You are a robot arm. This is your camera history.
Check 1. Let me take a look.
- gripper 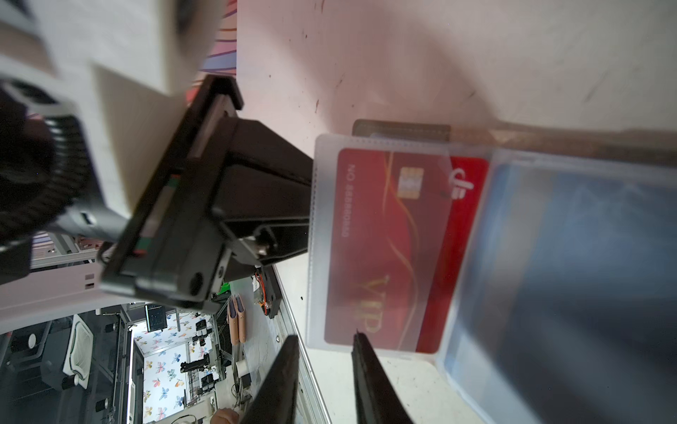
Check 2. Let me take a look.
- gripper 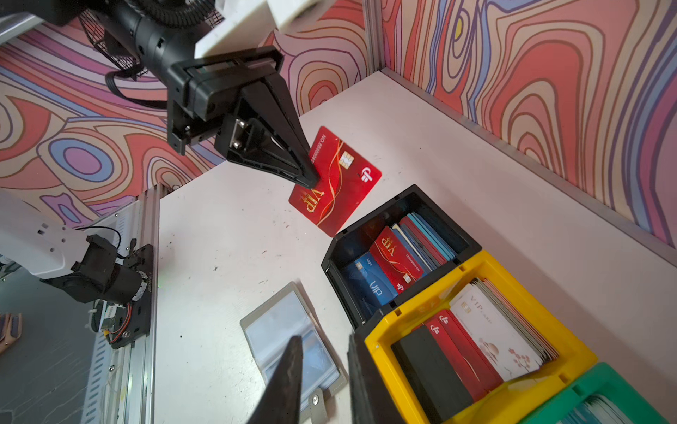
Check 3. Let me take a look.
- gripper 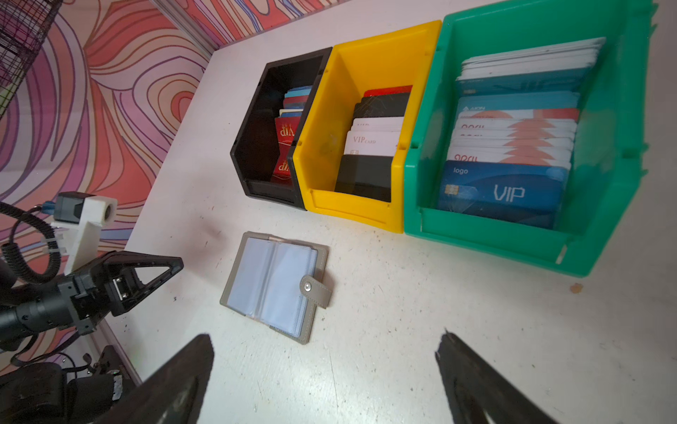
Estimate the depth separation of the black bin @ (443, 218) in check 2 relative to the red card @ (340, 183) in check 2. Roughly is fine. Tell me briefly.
Roughly 12cm farther from the camera.
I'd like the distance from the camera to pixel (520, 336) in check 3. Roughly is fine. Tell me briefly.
Somewhere near 19cm.
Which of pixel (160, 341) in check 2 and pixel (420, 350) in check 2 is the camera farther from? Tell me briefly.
Pixel (160, 341) in check 2, by depth.
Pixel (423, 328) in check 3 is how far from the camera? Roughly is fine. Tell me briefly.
The depth is 22cm.
